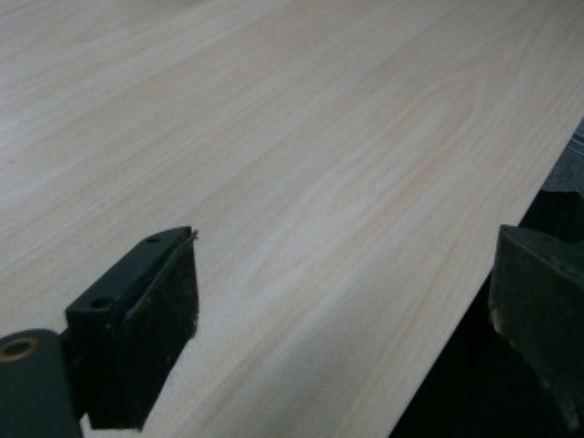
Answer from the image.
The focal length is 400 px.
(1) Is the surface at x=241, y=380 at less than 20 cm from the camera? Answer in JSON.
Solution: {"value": true}
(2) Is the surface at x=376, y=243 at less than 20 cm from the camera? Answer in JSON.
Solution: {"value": true}
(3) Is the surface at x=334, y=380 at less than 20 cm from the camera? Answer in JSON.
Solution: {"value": true}
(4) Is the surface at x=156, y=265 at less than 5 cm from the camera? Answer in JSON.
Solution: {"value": false}
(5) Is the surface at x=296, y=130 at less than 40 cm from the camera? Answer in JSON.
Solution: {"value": true}
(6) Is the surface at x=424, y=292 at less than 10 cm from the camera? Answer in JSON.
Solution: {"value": false}
